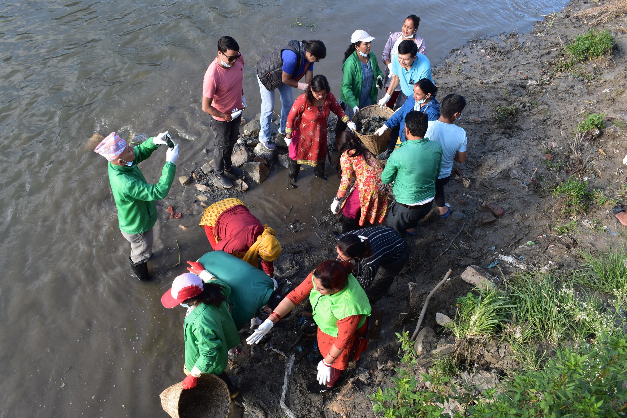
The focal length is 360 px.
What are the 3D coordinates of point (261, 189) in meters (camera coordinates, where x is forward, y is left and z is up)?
(5.65, 0.82, 0.30)

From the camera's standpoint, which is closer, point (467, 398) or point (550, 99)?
point (467, 398)

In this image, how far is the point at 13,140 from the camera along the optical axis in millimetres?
6202

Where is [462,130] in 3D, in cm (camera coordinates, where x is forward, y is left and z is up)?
(412, -172, 90)

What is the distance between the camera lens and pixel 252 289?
128 inches

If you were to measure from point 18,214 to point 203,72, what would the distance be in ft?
14.8

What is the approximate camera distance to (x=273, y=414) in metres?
3.36

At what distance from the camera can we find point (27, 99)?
6908 mm

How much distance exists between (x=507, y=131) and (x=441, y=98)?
70.8 inches

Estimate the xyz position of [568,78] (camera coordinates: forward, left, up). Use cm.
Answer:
(738, -527, 269)

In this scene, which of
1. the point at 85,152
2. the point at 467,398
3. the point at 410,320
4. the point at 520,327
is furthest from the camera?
the point at 85,152

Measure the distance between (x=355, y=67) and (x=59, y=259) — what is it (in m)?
4.81

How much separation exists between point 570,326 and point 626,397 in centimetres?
146

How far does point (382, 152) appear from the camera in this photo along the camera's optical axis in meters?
5.40

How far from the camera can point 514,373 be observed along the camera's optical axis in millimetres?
2785

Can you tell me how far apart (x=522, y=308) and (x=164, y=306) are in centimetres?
380

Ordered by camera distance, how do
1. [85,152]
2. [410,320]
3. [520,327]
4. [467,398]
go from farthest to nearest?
1. [85,152]
2. [410,320]
3. [520,327]
4. [467,398]

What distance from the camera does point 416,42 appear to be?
18.9ft

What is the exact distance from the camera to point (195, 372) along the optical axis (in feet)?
9.49

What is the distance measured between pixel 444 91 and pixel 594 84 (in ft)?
9.23

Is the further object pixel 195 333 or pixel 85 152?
pixel 85 152

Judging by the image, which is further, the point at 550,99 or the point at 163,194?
the point at 550,99

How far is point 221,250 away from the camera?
3.47 meters
